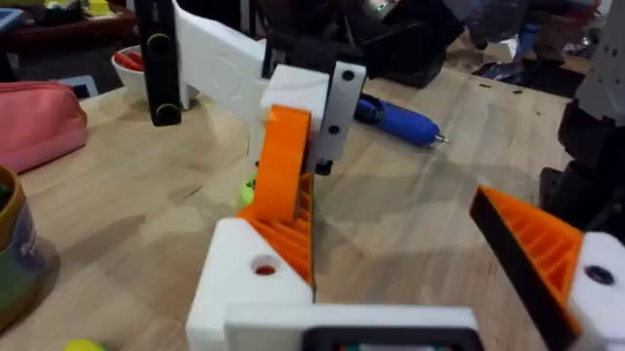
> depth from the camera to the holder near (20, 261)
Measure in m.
0.270 m, roughly.
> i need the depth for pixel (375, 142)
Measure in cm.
Somewhere near 57.3 cm.
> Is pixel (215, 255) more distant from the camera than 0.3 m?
no
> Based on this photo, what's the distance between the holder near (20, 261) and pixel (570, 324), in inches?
Looks like 13.8 in.
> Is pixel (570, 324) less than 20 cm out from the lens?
yes
